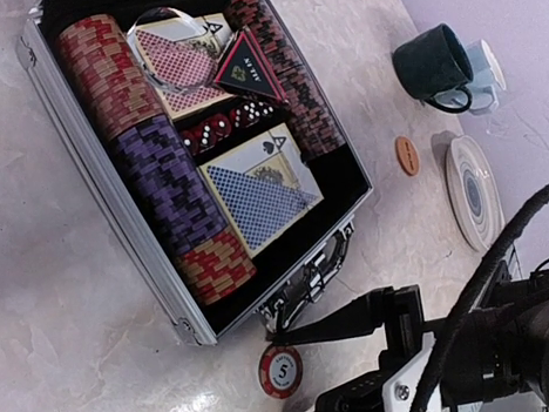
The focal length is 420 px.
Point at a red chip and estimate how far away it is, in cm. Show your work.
Pixel: (280, 370)
Endpoints: (280, 346), (280, 398)
Size in the image = 398 − 346 = 52 px
True size ≈ 3.7 cm
Distance = focal length × true size ÷ size in the image = 420 × 3.7 ÷ 52 = 29.9 cm
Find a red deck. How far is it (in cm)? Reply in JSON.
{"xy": [180, 69], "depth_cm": 24.0}
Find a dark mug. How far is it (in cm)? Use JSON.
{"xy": [433, 63], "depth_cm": 45.8}
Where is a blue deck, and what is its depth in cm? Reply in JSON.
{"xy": [262, 197], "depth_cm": 26.6}
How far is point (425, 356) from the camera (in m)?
0.18
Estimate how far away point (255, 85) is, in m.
0.28
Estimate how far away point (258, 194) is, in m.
0.27
